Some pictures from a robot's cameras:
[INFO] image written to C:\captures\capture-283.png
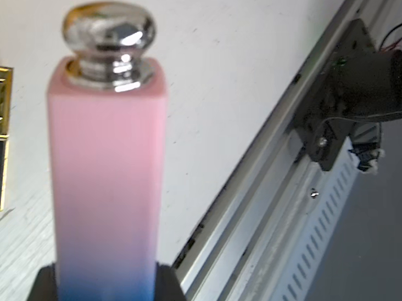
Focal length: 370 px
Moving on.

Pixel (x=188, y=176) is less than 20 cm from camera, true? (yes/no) No
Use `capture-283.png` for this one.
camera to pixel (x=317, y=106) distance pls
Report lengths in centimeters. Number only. 42.7
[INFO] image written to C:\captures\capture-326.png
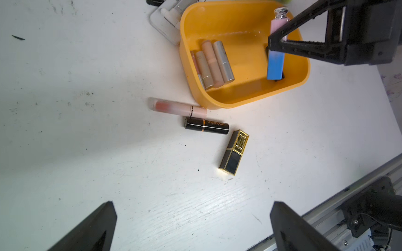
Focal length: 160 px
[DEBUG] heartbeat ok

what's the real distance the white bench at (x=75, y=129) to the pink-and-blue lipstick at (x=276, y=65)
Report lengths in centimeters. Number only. 29.2
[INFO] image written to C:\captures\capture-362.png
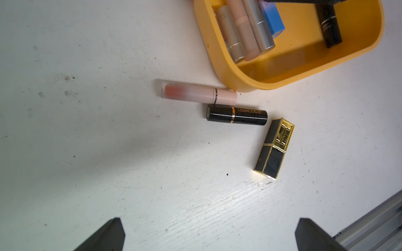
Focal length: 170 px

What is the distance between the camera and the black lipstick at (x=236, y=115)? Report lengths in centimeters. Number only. 21.0
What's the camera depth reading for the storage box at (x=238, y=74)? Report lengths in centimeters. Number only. 16.6
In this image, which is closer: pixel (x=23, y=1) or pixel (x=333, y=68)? pixel (x=23, y=1)
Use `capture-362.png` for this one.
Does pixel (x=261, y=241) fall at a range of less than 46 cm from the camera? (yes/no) Yes
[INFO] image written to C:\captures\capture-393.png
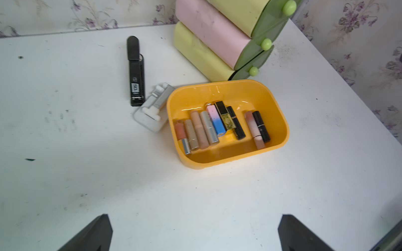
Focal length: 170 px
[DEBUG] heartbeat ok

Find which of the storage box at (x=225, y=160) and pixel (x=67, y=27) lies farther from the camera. pixel (x=67, y=27)
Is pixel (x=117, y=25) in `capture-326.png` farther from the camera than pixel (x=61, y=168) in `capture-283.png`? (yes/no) Yes
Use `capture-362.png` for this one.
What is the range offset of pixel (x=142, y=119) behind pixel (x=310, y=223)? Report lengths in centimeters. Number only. 12.9
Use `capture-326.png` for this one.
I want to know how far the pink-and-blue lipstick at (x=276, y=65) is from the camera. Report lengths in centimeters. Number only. 21.2
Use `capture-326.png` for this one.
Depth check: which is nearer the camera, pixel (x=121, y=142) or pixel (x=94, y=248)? pixel (x=94, y=248)
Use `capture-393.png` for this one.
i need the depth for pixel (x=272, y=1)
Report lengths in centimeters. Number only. 27.2
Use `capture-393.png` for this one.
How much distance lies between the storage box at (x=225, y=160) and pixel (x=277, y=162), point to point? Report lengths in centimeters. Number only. 16.7
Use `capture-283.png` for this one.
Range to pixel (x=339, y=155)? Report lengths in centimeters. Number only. 46.5
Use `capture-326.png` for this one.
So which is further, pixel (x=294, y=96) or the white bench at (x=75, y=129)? pixel (x=294, y=96)
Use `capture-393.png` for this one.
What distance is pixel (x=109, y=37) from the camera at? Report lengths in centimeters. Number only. 45.5
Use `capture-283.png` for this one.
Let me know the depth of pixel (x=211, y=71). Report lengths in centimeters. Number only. 33.3
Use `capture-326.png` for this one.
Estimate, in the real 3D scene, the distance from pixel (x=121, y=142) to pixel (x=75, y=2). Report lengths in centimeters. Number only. 22.3
